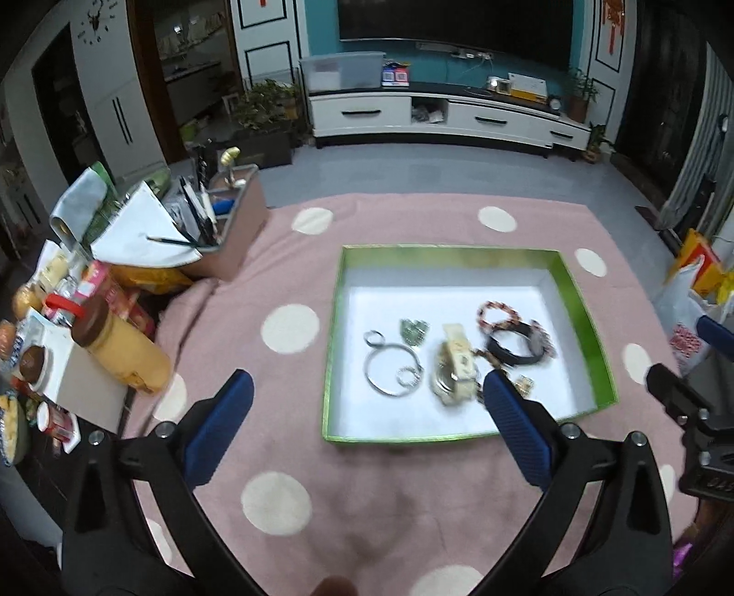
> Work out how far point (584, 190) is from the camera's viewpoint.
139.6 centimetres.
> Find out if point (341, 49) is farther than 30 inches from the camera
Yes.
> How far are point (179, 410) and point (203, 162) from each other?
35.7 centimetres.
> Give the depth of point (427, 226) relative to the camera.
44.0 centimetres.
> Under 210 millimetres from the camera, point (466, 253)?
No.
